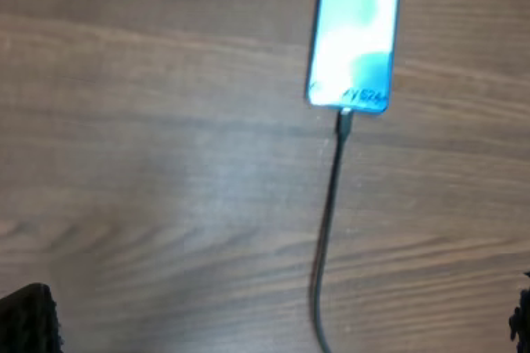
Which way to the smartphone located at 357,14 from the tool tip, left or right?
right

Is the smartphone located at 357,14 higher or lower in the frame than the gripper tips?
higher

